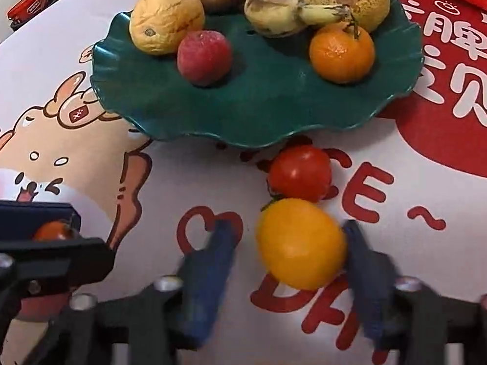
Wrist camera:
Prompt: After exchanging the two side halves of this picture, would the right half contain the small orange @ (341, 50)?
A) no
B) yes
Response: A)

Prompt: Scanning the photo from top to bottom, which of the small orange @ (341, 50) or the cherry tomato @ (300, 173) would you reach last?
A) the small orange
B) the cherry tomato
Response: B)

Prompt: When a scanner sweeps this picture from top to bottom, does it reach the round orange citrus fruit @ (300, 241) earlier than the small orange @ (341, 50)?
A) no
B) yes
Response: A)

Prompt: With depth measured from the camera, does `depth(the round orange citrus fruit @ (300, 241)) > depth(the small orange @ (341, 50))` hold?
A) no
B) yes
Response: A)

